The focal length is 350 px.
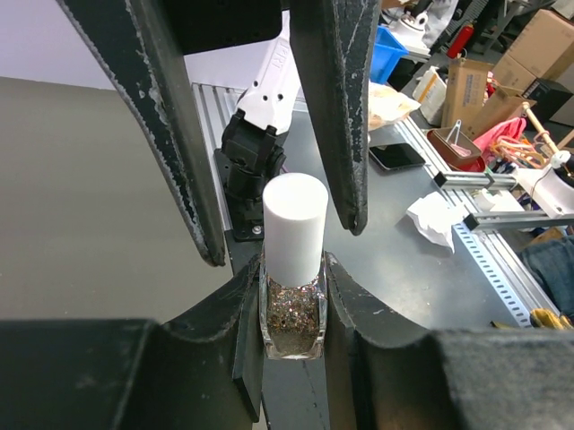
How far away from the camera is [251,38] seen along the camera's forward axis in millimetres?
128

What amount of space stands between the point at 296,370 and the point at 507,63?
14.416 feet

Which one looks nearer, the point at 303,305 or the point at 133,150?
the point at 303,305

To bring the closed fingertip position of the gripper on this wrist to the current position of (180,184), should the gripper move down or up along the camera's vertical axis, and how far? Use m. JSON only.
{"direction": "up", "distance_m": 0.027}

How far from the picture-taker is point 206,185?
9.2 cm

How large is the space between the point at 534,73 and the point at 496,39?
4.074 ft

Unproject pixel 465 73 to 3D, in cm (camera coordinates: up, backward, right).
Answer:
(105.7, -257.0, 129.1)

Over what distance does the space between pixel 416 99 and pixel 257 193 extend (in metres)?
3.072

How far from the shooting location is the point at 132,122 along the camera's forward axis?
0.613m

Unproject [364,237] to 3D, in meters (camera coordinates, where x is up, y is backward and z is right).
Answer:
(-0.039, -0.607, 0.126)

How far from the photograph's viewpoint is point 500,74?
148.44 inches

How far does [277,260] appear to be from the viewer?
0.091m

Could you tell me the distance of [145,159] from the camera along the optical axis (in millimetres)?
567

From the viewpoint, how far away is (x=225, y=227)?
528 millimetres

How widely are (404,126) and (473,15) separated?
4.389 m

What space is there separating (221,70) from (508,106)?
7.350 ft

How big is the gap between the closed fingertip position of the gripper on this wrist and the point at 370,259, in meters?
0.453

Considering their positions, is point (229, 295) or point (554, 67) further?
point (554, 67)

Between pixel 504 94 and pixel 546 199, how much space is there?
5.991 feet

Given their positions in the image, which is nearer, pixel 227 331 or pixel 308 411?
pixel 227 331

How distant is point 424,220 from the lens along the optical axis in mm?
651

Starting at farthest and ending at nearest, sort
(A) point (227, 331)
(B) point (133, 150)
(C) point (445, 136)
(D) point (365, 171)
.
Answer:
(C) point (445, 136), (B) point (133, 150), (D) point (365, 171), (A) point (227, 331)

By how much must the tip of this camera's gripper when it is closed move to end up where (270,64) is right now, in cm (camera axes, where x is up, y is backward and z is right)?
(20.4, -27.6, -2.7)

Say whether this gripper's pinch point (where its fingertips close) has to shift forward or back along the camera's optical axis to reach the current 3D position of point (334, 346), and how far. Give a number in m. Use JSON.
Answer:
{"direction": "back", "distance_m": 0.061}

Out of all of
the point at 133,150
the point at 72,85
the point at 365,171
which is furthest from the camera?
the point at 72,85

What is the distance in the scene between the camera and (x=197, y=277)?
1.513 ft

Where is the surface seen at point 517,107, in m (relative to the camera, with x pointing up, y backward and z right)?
(0.718, -2.290, 1.490)
